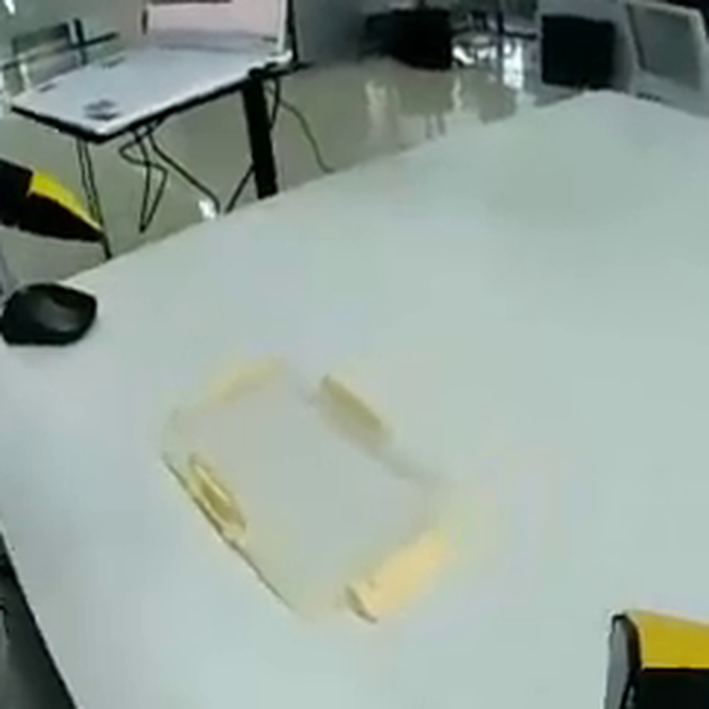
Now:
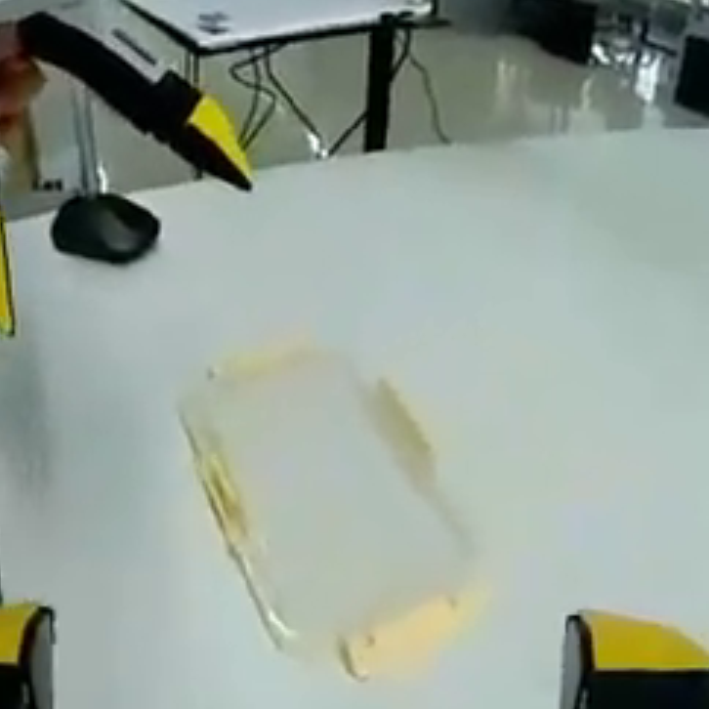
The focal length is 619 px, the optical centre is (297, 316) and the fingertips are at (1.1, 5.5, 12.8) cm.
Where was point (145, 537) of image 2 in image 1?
[154, 558]
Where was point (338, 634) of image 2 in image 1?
[345, 588]
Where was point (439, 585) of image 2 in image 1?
[418, 527]
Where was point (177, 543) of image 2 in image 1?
[184, 554]
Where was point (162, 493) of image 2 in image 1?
[160, 517]
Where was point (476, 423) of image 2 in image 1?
[417, 393]
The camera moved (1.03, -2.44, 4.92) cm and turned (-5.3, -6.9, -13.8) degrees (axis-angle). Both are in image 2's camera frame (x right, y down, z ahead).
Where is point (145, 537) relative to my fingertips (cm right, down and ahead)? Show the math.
In image 1: (154, 558)
Lens distortion: noticeable, but triangulation still works here
Corrected for the turn = (154, 558) rotated by (5.3, 6.9, 13.8) degrees = (189, 460)
Disparity in y = 460 − 537 = -77 px
Pixels from centre = 460 − 316 = 144 px
Depth = (focal length × move down − pixels from centre × move ahead) / disparity = (619 × (-2.44) − 144 × 4.92) / (-77) = (-1510.36 − 708.48) / (-77) = -2218.84 / (-77) = 28.8 cm
Right of the camera ≈ -7.6 cm
Down from the camera ≈ 11.0 cm
Offset = (right, down, depth) − fingertips = (-7.6, 11.0, 28.8) − (1.1, 5.5, 12.8) = (-8.7, 5.5, 16.0) cm
Would the fingertips close on that exact spot? no
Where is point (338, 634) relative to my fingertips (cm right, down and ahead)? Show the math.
In image 1: (345, 588)
Lens distortion: too large to triangulate
Estimated depth ≈ 24.3 cm
Right of the camera ≈ 1.8 cm
Down from the camera ≈ 13.8 cm
Offset = (right, down, depth) − fingertips = (1.8, 13.8, 24.3) − (1.1, 5.5, 12.8) = (0.7, 8.3, 11.5) cm
Would the fingertips close on that exact spot? no
